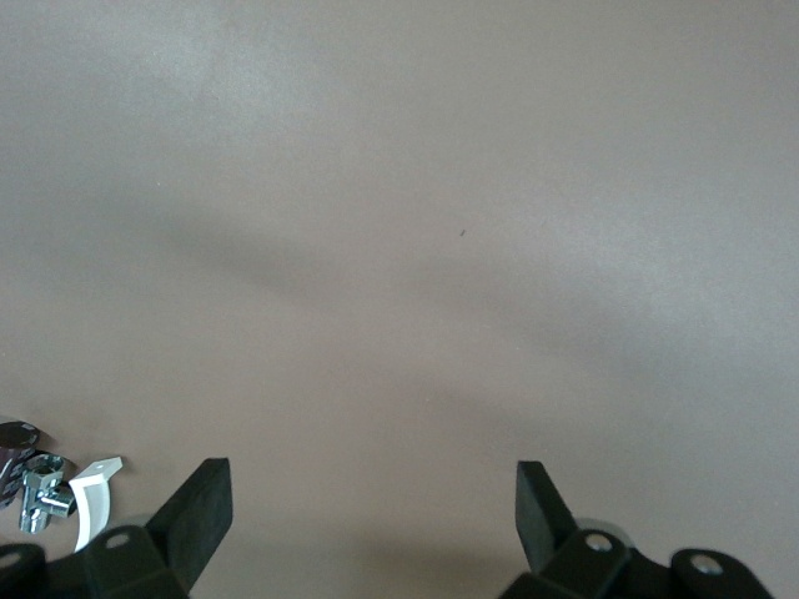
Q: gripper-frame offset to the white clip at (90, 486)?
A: 21.7 cm left, 8.5 cm down and 17.7 cm forward
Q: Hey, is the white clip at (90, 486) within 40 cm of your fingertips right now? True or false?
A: true
